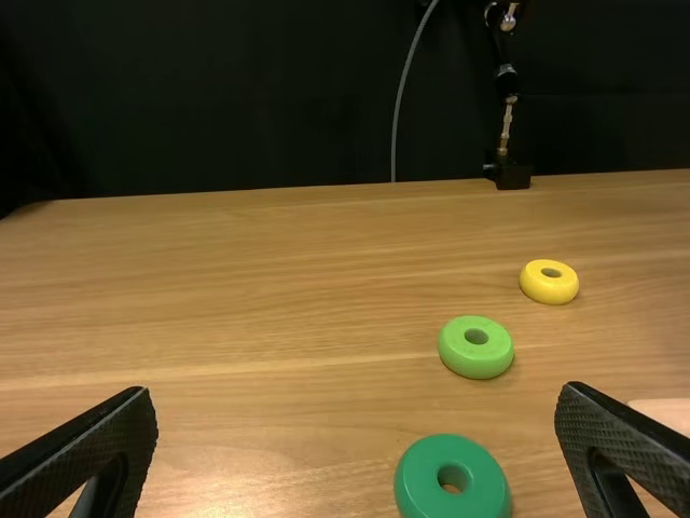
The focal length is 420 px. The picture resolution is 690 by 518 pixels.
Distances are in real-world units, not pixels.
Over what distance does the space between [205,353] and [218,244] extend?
0.576 feet

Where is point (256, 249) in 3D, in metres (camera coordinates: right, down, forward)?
(-0.100, -0.008, 0.455)

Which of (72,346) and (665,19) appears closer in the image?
(72,346)

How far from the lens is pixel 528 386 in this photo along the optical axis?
28.3 centimetres

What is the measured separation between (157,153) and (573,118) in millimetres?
662

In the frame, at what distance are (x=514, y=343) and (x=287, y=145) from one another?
0.47 metres

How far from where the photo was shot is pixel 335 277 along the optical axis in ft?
1.33

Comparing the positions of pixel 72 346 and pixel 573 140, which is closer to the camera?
pixel 72 346

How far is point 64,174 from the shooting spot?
656 mm

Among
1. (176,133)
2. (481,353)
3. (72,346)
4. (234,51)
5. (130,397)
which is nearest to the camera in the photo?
(130,397)

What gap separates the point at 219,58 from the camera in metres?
0.59

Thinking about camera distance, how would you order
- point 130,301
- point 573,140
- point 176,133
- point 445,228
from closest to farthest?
point 130,301
point 445,228
point 176,133
point 573,140

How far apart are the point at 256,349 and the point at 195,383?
0.163 ft

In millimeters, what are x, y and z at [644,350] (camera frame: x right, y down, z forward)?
(220, 69, 310)

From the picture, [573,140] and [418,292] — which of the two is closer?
[418,292]

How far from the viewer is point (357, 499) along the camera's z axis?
0.725 feet

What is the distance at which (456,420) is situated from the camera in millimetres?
262

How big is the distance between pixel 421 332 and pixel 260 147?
44.5 cm

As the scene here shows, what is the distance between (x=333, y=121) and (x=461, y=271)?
1.163 ft

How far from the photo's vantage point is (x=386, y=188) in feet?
1.97

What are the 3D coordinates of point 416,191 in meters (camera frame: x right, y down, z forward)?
(0.094, -0.090, 0.584)

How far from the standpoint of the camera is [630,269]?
406 millimetres

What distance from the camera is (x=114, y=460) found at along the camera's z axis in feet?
0.22
